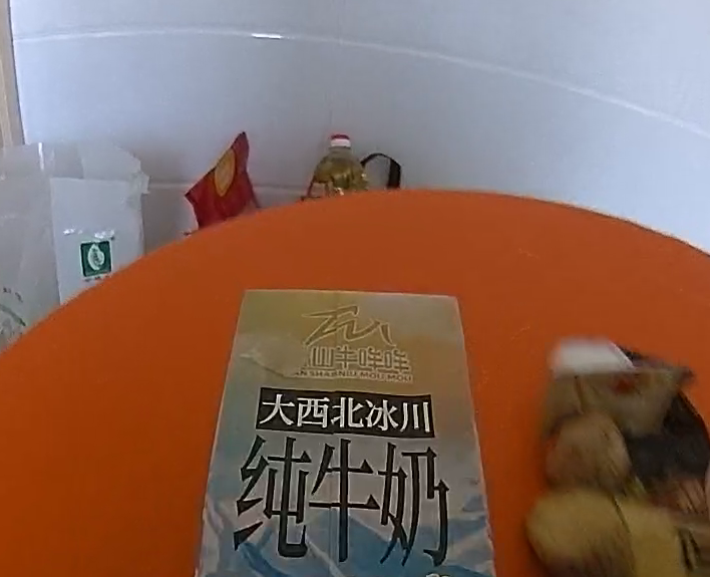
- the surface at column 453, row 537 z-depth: 9.6 cm
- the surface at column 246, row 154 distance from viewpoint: 101.8 cm
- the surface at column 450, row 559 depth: 9.3 cm
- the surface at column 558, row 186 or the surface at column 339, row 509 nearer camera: The surface at column 339, row 509
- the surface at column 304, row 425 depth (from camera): 11.0 cm
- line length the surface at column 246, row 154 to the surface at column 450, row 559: 98.3 cm
